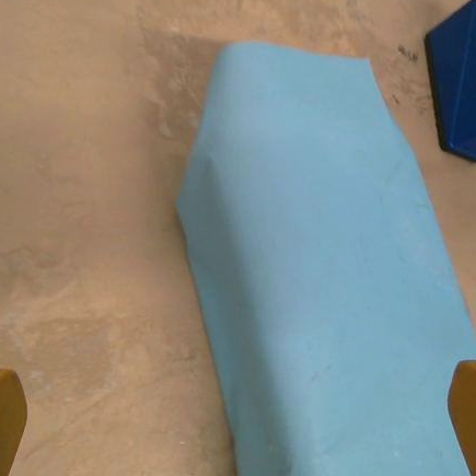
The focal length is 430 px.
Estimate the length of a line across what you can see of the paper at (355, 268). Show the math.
True size ≈ 16.0 cm
Opposite edges: (200, 303), (446, 248)
Size in pixels = sqrt((446 - 200)^2 + (303 - 248)^2) = 252 px
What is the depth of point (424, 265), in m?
0.258
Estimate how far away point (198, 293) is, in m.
0.267
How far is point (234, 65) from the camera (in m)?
0.232
